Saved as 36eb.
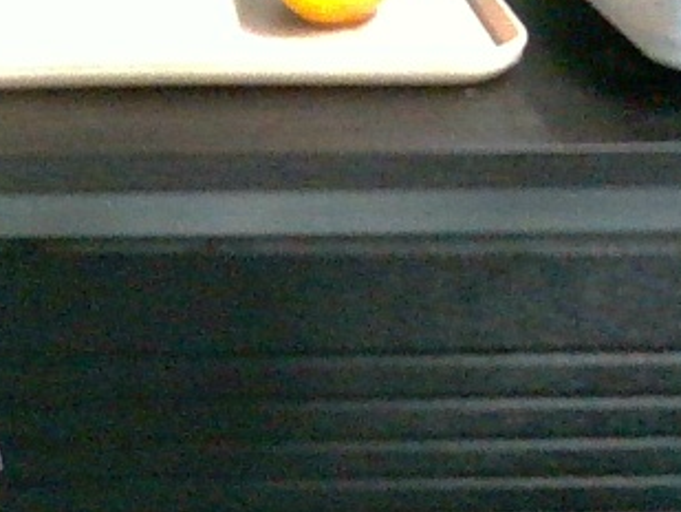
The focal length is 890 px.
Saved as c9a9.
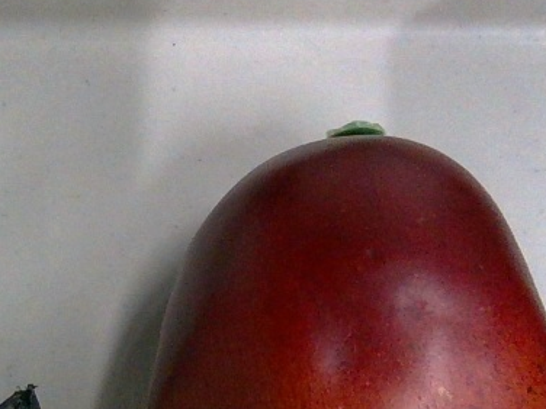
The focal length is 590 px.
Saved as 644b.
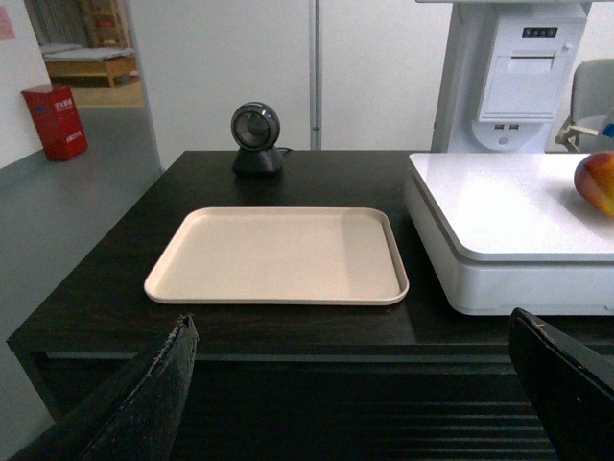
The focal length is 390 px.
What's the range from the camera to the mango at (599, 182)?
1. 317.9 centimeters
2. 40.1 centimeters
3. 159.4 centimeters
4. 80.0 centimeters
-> 2
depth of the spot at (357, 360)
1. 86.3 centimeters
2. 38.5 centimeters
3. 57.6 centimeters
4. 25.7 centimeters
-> 2
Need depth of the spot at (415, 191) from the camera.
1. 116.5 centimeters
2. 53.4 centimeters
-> 2
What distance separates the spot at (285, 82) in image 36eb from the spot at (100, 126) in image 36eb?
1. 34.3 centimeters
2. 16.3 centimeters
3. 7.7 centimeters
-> 3
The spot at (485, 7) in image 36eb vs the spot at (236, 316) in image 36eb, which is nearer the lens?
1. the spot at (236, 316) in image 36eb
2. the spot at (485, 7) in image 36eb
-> 1
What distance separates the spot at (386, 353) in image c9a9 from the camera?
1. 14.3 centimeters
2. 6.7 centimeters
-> 2
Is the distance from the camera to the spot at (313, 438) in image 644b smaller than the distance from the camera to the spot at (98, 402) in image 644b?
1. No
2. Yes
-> 1
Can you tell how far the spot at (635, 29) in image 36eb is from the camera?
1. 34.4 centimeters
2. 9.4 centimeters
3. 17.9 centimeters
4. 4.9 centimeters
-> 1
